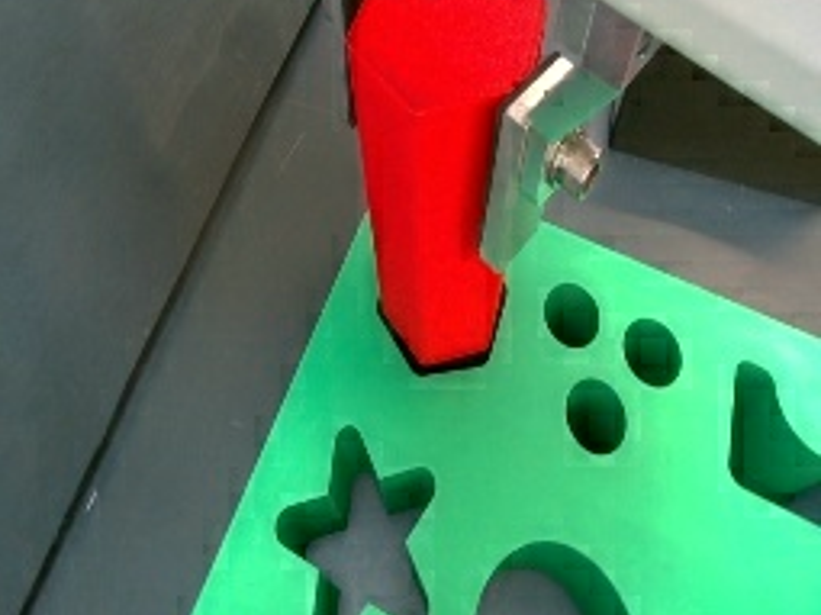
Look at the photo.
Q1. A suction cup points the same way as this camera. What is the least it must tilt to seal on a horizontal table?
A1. 27 deg

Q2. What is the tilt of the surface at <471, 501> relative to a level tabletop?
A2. 0 deg

